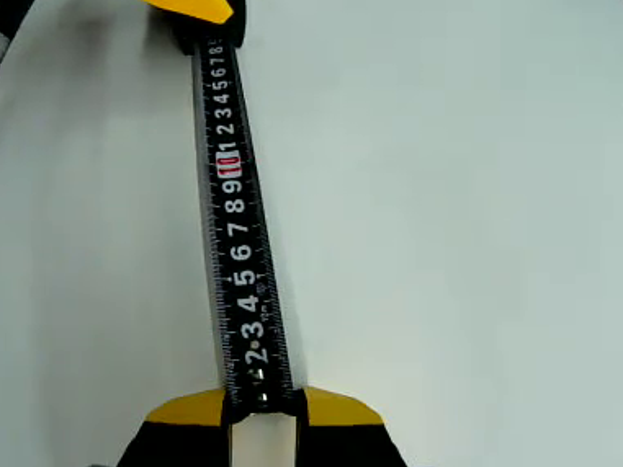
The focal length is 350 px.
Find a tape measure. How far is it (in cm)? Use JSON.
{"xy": [246, 296], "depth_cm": 12.0}
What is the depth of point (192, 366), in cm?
13.2
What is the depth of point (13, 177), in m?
0.169
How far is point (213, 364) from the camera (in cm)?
13.2
